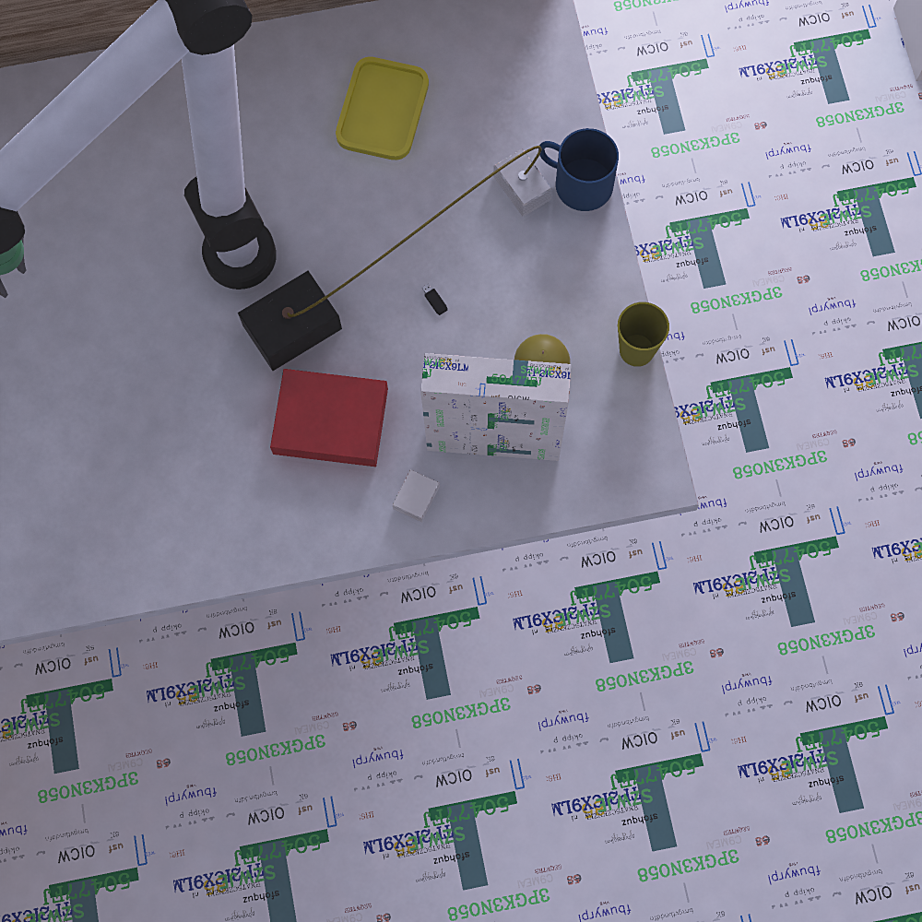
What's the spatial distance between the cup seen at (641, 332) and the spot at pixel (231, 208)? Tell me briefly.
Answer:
Estimated: 0.64 m.
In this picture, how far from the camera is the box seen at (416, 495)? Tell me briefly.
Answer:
About 2.34 m from the camera.
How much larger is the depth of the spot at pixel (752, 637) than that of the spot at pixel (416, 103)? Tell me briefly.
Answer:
By about 0.65 m.
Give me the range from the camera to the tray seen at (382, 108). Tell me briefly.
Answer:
Around 2.54 m.
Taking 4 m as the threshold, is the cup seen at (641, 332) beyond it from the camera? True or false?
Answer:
False.
